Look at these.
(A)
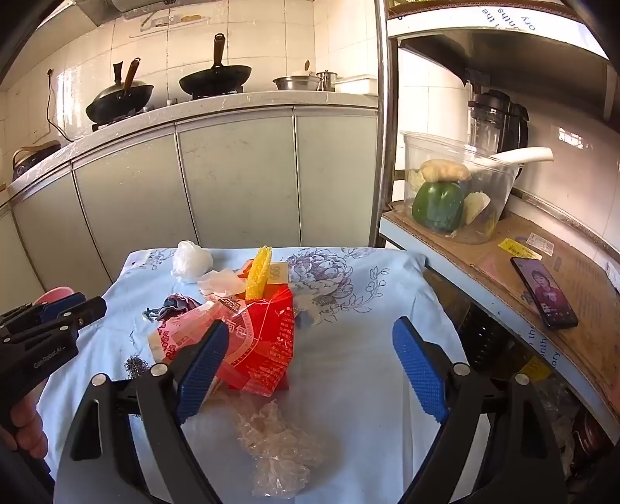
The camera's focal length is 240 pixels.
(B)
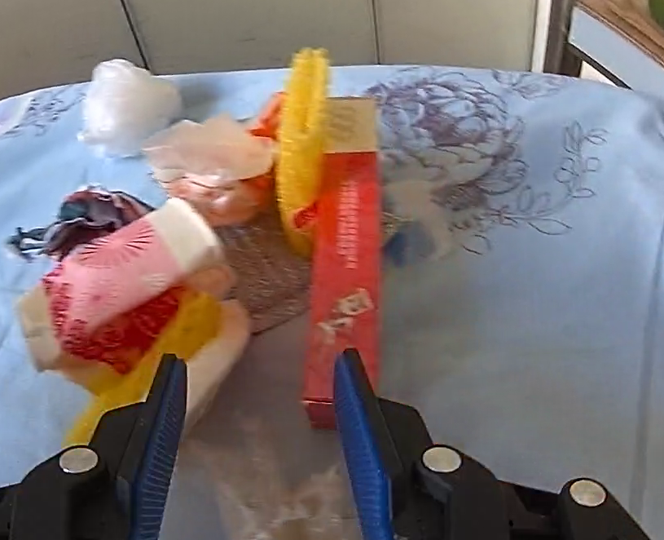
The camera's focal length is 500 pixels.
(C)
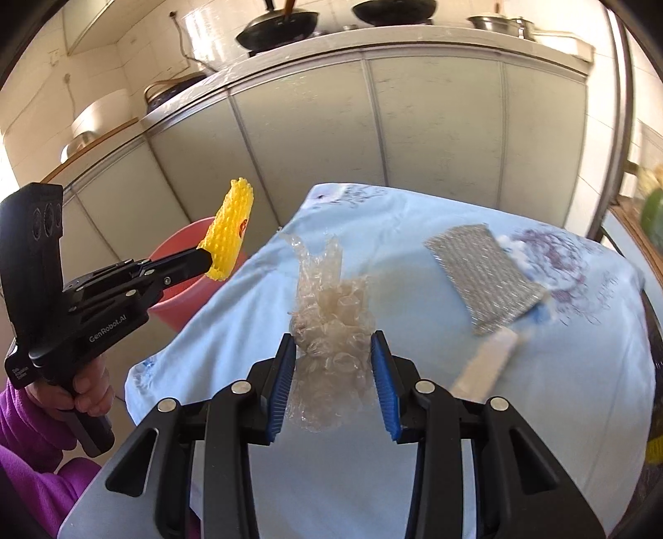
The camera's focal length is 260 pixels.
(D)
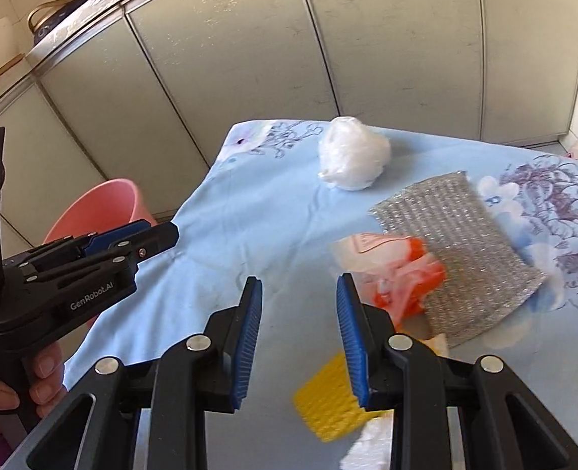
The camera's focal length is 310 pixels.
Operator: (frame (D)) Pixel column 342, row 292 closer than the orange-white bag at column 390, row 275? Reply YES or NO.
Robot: YES
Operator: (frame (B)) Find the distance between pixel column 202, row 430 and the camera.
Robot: 18.8 centimeters
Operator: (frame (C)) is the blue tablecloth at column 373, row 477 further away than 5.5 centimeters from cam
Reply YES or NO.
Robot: YES
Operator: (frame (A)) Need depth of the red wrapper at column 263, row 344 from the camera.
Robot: 18.1 centimeters
